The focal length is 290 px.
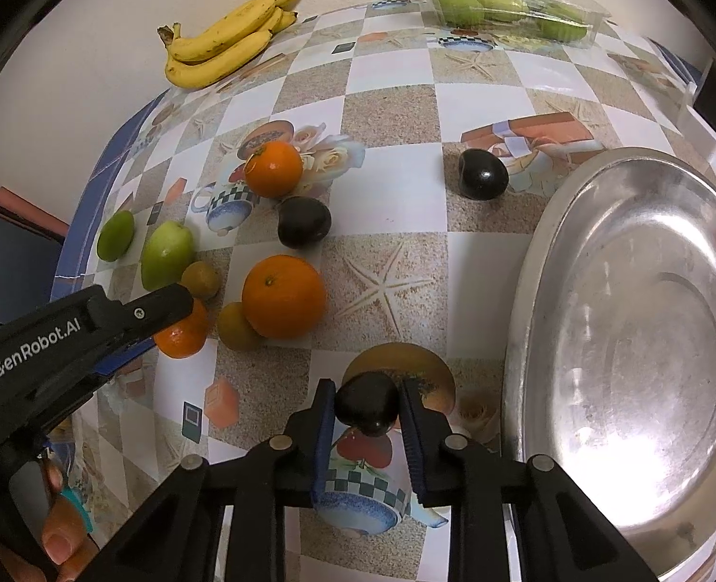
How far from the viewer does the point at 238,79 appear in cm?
26.2

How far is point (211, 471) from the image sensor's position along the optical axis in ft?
0.207

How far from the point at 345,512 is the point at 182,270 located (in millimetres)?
180

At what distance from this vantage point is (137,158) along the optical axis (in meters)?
0.300

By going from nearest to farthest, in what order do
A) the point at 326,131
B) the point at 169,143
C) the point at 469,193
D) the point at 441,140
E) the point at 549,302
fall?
1. the point at 549,302
2. the point at 469,193
3. the point at 441,140
4. the point at 326,131
5. the point at 169,143

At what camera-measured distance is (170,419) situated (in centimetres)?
16.3

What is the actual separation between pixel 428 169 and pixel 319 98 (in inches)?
4.73

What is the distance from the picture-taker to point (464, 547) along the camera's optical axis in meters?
0.037

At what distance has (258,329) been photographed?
130mm

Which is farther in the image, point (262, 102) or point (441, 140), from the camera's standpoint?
point (262, 102)

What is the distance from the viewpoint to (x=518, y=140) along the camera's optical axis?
5.52 inches

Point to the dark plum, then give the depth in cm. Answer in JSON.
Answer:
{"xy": [366, 403], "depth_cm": 11.0}

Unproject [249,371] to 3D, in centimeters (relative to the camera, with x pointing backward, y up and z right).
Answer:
(-15.3, -4.5, -6.2)

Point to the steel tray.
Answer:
(623,348)

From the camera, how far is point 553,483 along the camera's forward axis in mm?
50

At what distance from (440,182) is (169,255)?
0.570 ft

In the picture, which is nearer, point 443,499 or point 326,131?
point 443,499

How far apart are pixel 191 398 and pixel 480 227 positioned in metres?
0.201

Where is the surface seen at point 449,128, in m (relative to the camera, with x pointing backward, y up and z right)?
(-0.156, 0.103, 0.056)
